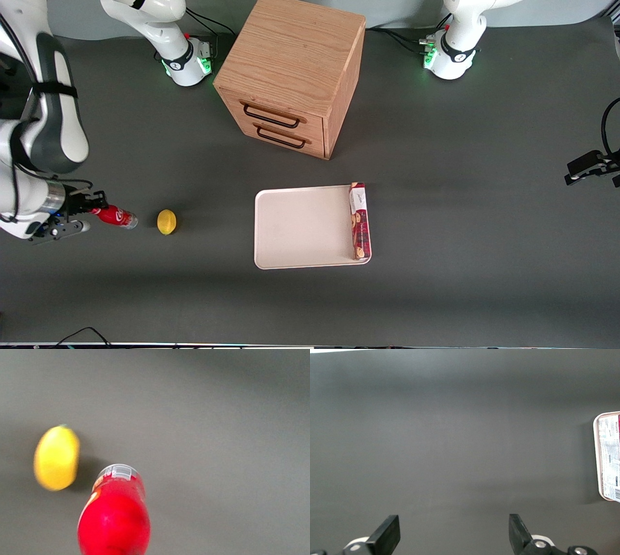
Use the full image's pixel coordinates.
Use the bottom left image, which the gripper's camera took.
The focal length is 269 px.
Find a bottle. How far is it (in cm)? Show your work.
Pixel: (114, 529)
Endpoints: (80, 548), (145, 550)
Apparent size = √((145 - 80)² + (550 - 548)²) = 65 px
Actual size ≈ 3.9 cm
Distance = focal length × actual size / apparent size = 269 × 3.9 / 65 = 16.1 cm
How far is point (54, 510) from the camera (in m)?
0.394
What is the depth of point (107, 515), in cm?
16.0
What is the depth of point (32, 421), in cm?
36.1
